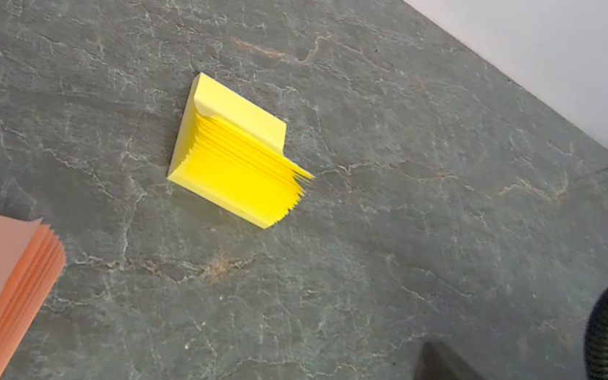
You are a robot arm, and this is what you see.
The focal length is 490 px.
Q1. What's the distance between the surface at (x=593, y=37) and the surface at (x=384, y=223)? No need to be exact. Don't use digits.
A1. Four hundred twenty millimetres

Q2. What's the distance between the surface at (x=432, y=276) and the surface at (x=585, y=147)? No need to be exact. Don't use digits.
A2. Four hundred thirty-five millimetres

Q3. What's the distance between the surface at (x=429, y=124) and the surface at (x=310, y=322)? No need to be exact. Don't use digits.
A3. Two hundred fifty-four millimetres

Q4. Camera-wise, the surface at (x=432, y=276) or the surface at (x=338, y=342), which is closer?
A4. The surface at (x=338, y=342)

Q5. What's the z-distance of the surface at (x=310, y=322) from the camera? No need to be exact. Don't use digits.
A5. Three hundred forty-one millimetres

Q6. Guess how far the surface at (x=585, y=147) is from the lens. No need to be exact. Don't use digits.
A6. Seven hundred sixty-one millimetres

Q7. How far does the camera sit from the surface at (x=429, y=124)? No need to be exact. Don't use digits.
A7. Five hundred nineteen millimetres

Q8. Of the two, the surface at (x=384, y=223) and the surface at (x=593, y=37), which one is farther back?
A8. The surface at (x=593, y=37)

